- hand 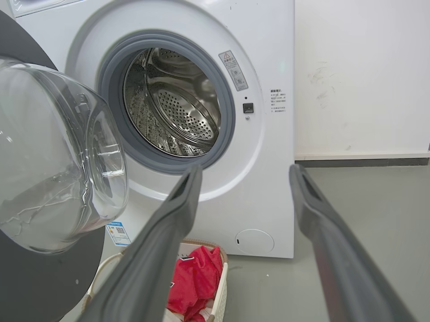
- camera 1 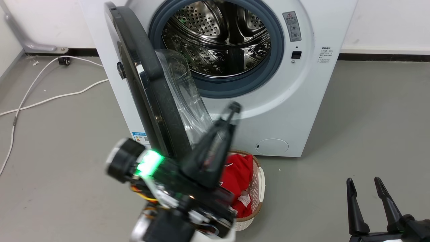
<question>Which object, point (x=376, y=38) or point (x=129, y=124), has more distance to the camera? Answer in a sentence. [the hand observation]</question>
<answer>Of point (x=376, y=38) and point (x=129, y=124), the camera is farther from point (x=376, y=38).</answer>
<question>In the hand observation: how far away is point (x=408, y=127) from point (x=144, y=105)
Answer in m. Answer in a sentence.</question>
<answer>The distance of point (x=144, y=105) from point (x=408, y=127) is about 1.129 metres.</answer>
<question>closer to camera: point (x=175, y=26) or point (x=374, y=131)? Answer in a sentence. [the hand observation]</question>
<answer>Depth-wise, of point (x=175, y=26) and point (x=374, y=131), the nearer is point (x=175, y=26).</answer>
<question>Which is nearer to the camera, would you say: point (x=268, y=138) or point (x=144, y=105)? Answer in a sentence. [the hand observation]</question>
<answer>Between point (x=268, y=138) and point (x=144, y=105), the one more in the foreground is point (x=268, y=138).</answer>
